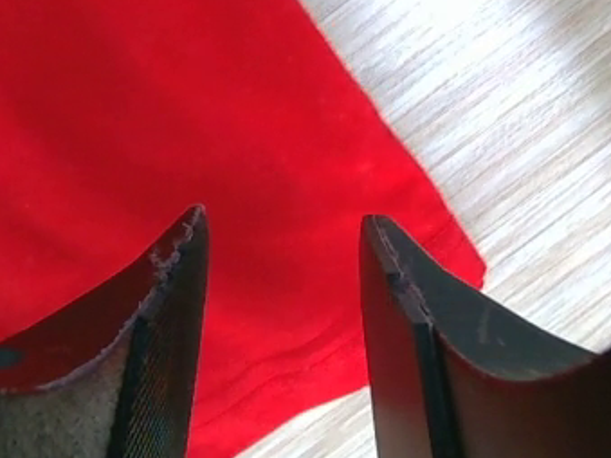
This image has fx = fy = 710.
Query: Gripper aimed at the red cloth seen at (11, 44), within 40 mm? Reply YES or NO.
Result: NO
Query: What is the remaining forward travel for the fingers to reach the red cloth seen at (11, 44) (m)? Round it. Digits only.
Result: 0.04
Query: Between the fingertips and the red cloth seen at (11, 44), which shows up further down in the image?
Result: the fingertips
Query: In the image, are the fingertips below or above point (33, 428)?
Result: above
